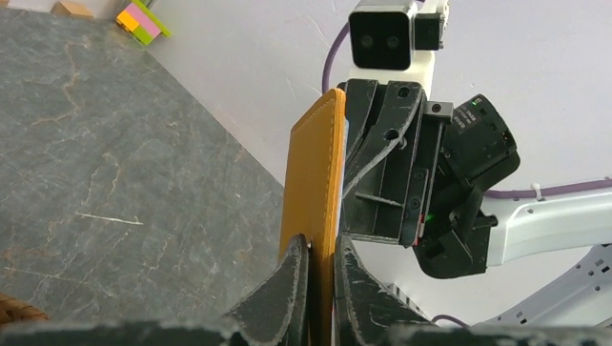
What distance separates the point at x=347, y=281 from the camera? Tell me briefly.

The point at x=347, y=281 is at a depth of 3.8in.

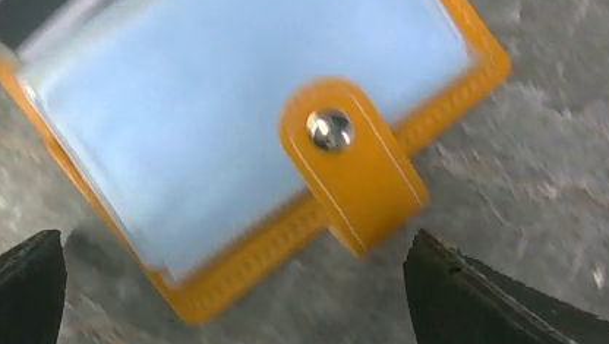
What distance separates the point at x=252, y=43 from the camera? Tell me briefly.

The point at x=252, y=43 is at a depth of 5.7in.

